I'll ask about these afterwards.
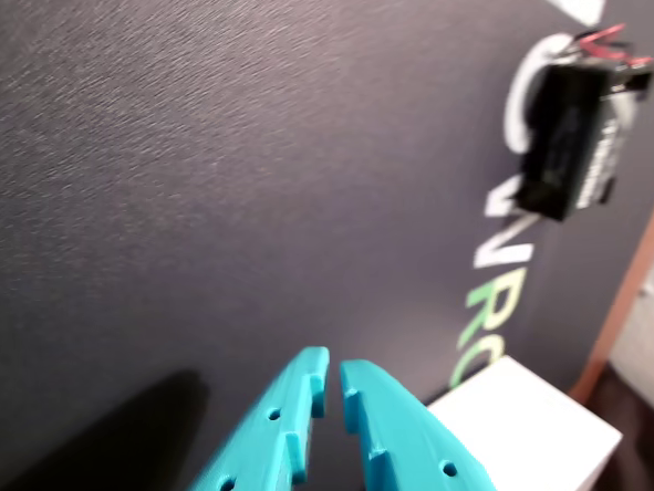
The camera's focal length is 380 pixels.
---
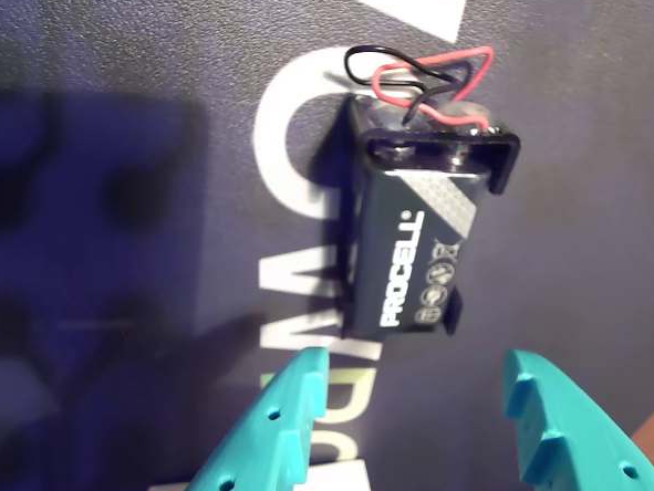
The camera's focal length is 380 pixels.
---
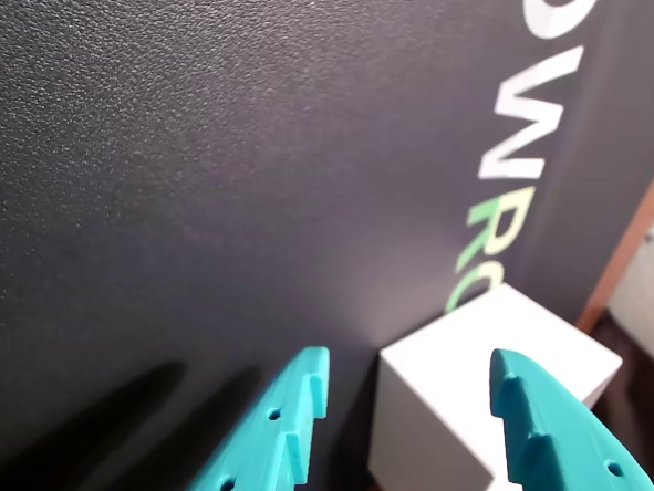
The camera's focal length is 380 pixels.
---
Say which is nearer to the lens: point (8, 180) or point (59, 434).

point (8, 180)

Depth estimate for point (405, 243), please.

~16.7 centimetres

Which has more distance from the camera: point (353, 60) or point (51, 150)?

point (353, 60)

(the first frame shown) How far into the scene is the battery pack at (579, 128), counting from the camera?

~18.2 centimetres

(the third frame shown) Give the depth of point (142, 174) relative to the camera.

~8.9 centimetres

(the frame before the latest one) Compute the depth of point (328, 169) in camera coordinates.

~13.0 centimetres

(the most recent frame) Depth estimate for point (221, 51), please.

~9.1 centimetres

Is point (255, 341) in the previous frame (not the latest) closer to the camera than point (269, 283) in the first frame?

nope

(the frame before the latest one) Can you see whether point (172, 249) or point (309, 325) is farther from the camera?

point (309, 325)

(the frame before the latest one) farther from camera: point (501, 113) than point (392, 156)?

yep

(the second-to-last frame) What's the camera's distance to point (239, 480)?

~7.2 centimetres

